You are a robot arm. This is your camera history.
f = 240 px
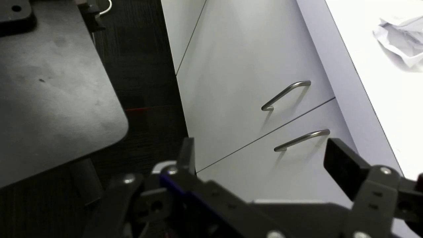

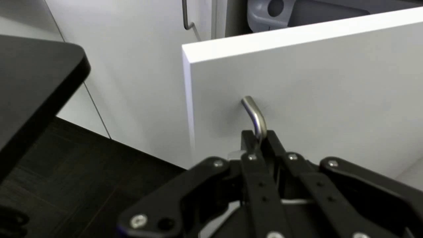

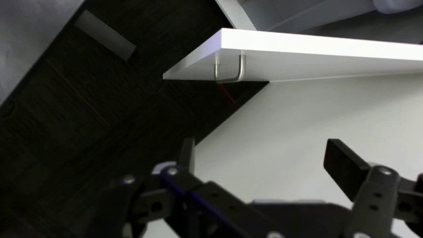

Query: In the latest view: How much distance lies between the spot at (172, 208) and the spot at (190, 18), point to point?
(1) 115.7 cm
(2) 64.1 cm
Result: (1) 115.7 cm
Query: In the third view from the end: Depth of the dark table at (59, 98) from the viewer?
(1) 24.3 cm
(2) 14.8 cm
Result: (1) 24.3 cm
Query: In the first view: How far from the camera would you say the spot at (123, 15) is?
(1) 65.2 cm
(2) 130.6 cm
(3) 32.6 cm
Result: (2) 130.6 cm
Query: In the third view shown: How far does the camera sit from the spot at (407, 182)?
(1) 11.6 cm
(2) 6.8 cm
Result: (1) 11.6 cm
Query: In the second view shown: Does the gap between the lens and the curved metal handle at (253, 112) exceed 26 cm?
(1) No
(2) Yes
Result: (1) No
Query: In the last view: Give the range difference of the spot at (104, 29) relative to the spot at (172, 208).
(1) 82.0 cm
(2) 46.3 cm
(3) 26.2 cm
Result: (1) 82.0 cm
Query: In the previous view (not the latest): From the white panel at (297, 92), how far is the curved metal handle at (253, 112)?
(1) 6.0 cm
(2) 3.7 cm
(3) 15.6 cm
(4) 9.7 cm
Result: (2) 3.7 cm
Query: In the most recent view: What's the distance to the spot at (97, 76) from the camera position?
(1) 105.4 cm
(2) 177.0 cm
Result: (1) 105.4 cm
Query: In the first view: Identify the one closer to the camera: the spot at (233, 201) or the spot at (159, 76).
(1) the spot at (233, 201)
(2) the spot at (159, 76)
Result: (1) the spot at (233, 201)
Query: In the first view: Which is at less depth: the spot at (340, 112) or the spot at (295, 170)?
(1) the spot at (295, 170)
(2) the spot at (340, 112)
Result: (2) the spot at (340, 112)
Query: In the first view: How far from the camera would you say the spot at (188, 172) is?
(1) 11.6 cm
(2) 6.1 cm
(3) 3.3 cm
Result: (1) 11.6 cm
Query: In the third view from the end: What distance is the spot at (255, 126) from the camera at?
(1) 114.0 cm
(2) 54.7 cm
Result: (2) 54.7 cm
